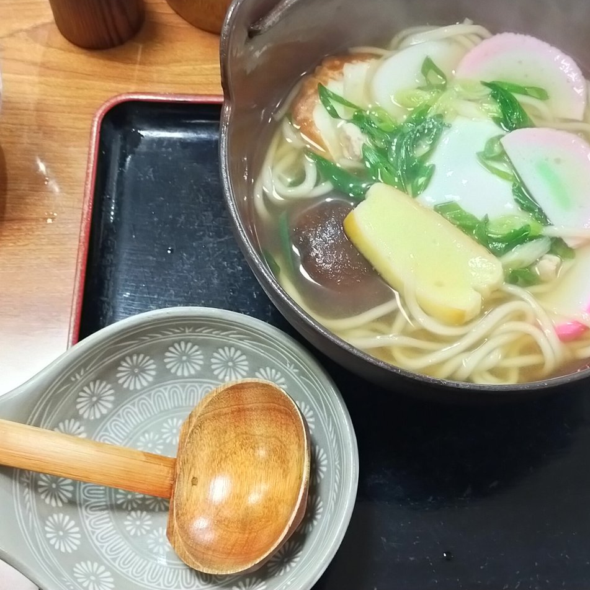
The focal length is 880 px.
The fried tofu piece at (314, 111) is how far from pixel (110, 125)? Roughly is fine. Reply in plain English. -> They're about 9 centimetres apart.
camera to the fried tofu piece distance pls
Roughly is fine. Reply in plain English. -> 37 centimetres or so.
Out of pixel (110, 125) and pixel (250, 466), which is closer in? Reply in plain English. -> Pixel (250, 466) is closer.
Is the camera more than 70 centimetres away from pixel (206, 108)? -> No
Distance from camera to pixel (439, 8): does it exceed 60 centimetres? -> No
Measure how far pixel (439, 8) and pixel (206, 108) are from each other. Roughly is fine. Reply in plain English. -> They're about 11 centimetres apart.
